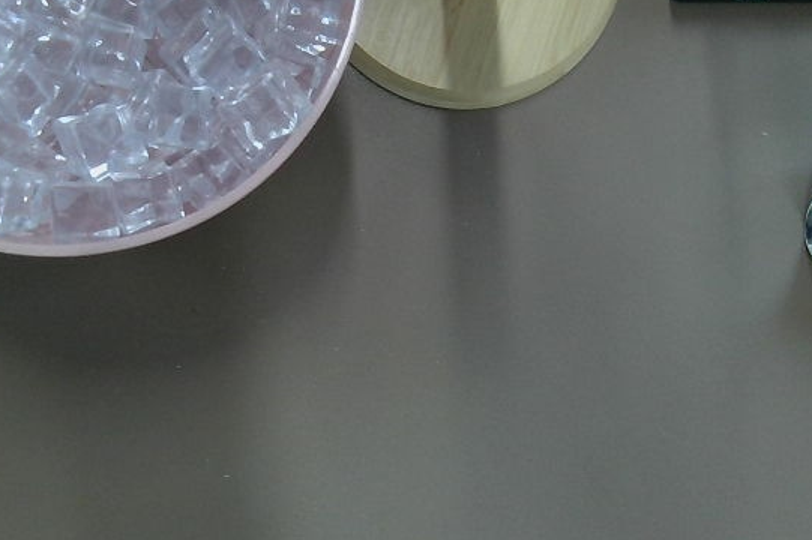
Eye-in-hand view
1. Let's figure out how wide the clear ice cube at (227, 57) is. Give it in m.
0.026
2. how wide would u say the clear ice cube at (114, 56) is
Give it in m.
0.023
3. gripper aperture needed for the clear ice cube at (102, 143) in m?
0.027
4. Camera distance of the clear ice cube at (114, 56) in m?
0.277
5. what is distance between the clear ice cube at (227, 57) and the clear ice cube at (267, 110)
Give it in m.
0.030
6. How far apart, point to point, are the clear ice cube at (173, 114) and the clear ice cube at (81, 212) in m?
0.049
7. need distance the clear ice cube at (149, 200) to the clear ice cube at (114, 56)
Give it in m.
0.068
